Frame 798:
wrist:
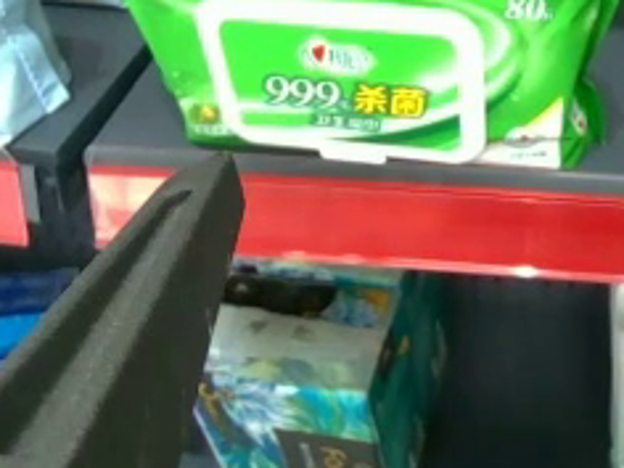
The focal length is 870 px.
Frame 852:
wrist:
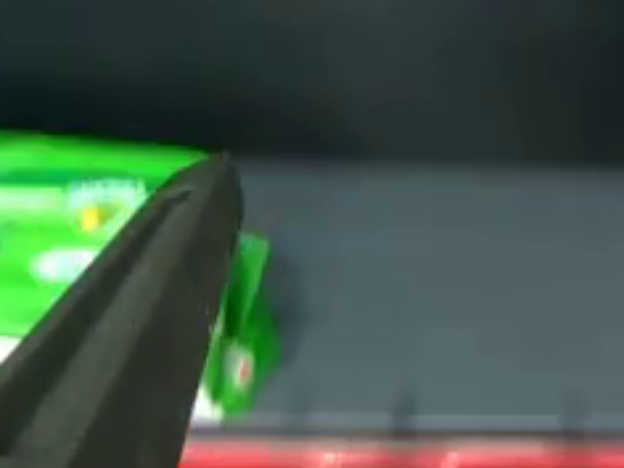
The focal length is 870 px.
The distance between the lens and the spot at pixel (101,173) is 0.303 m.
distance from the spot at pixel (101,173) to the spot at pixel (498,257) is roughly 0.173 m
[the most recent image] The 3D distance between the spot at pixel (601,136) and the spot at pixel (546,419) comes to 0.158 m.
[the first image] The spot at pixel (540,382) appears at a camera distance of 0.744 m.
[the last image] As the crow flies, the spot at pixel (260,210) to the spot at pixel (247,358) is 0.088 m.
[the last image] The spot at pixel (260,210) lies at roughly 0.415 m from the camera.
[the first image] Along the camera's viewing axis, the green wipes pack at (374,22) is 0.333 m out.
